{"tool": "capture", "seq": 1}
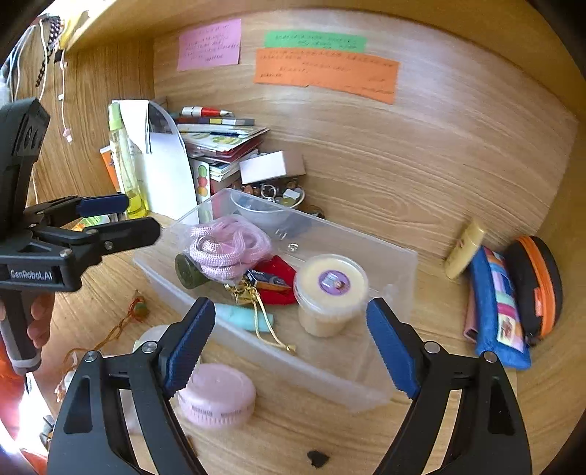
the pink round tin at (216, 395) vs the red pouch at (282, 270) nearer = the pink round tin
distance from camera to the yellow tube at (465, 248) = 25.6 centimetres
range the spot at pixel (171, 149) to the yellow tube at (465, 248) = 43.9 centimetres
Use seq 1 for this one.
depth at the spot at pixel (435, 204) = 28.8 centimetres
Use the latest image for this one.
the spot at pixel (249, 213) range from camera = 30.4 centimetres
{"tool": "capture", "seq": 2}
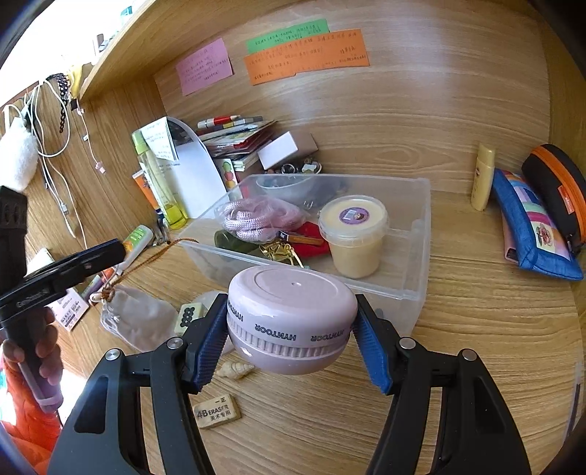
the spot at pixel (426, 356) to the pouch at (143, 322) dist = 22.7 centimetres
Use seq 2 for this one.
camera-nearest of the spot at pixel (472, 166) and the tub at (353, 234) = the tub at (353, 234)
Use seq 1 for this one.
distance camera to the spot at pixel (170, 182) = 30.7 centimetres
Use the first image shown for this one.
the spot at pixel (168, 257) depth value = 23.3 centimetres
